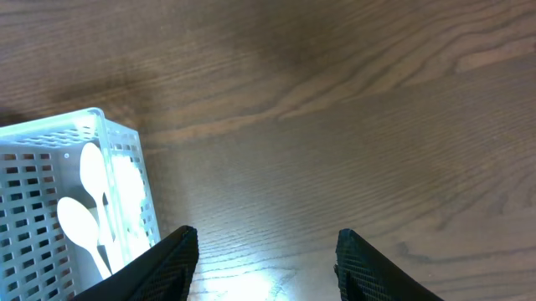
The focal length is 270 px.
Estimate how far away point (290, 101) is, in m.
0.329
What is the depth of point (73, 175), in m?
0.323
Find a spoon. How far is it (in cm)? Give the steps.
Pixel: (77, 221)
Edge pixels: (76, 244), (97, 227)
Size in the image = sqrt((97 - 76)^2 + (244 - 227)^2) = 27 px
Real size: about 3.0 cm
Depth = focal length * real size / size in the image = 270 * 3.0 / 27 = 30.0 cm
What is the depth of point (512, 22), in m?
0.332
